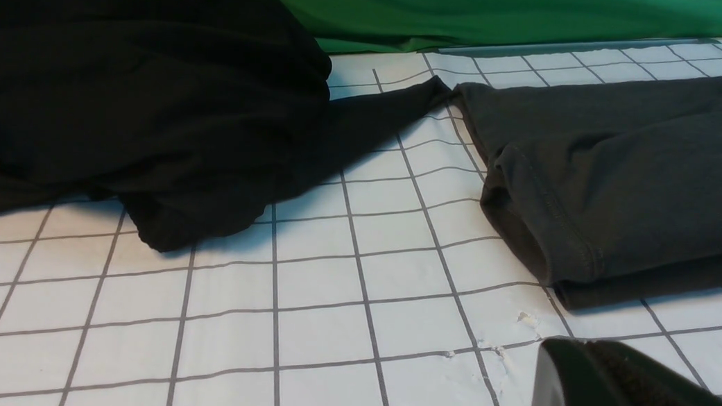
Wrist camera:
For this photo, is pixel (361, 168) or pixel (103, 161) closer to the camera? Pixel (103, 161)
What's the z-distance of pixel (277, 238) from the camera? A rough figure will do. 372 millimeters
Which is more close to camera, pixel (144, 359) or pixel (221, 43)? Pixel (144, 359)
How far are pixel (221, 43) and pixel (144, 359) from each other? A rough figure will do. 209 millimeters
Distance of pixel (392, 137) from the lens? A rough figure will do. 476 millimeters
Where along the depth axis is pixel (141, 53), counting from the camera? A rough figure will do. 369 millimeters
